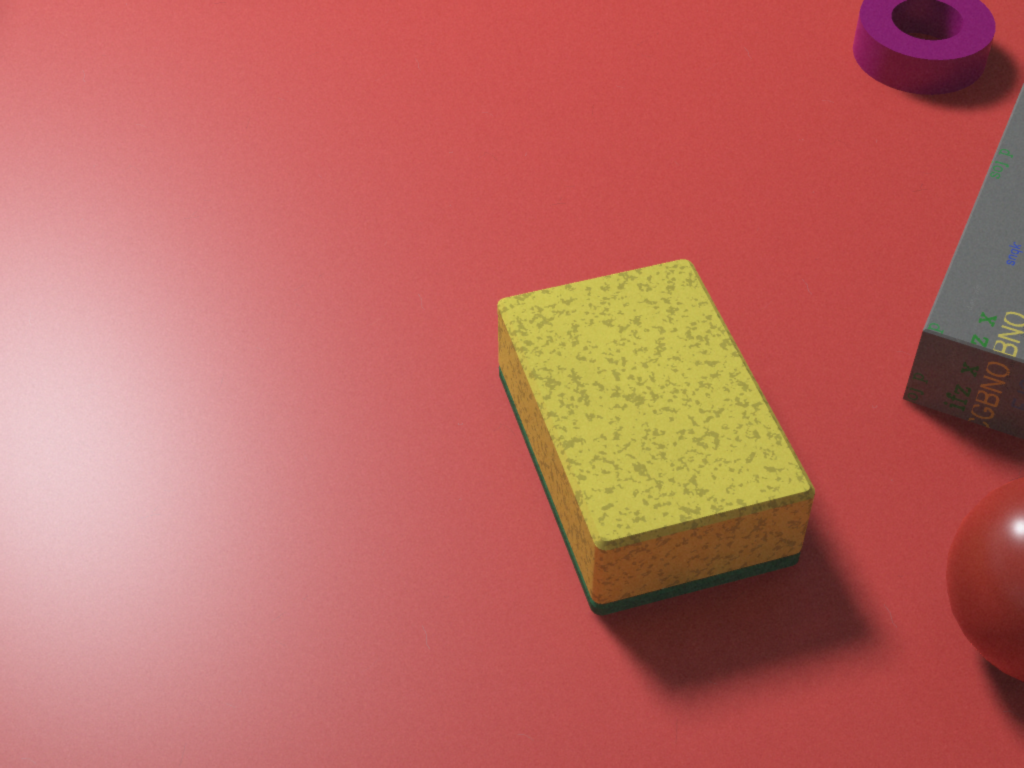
Work out how far the surface at x=91, y=222 is from the sponge seen at x=650, y=436. Report lengths in m. -> 0.267 m.
Give me the range from the camera to the surface at x=981, y=200. Report lengths in m. -> 0.565 m.
What distance separates the surface at x=347, y=464 from the surface at x=8, y=541? Report lengths in m. -> 0.118 m.
Judging from the image, how far is the surface at x=1018, y=467 from the surface at x=633, y=470? Report lengths in m. -> 0.149 m.
